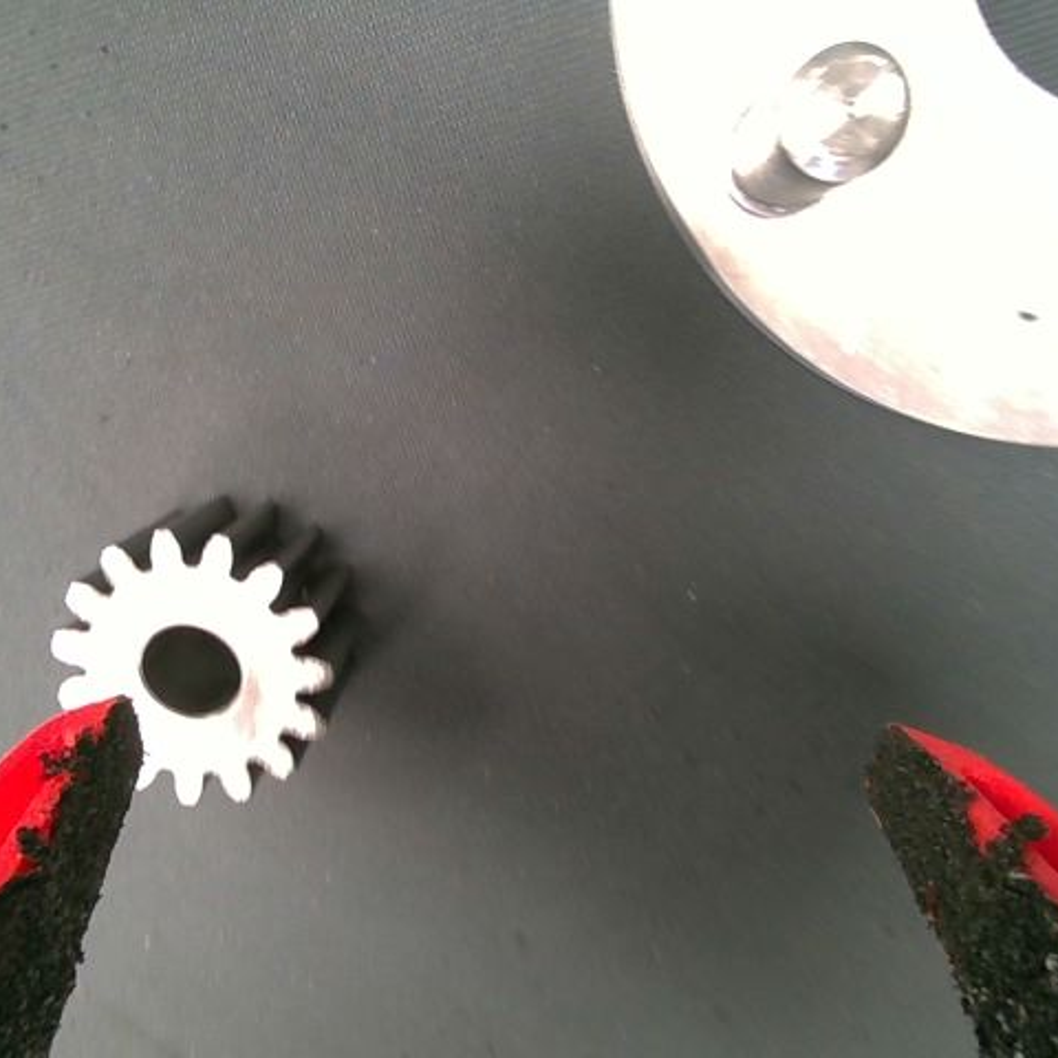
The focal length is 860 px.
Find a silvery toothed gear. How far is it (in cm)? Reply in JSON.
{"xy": [201, 627], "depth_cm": 11.8}
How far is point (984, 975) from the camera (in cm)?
7.8
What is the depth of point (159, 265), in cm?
13.5
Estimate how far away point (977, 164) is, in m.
0.115
